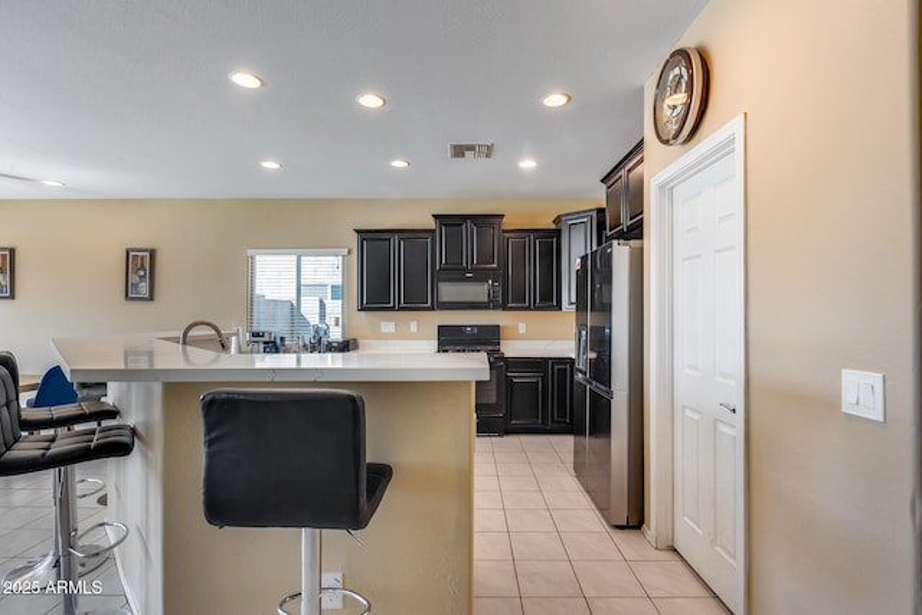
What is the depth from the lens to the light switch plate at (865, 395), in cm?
114.3
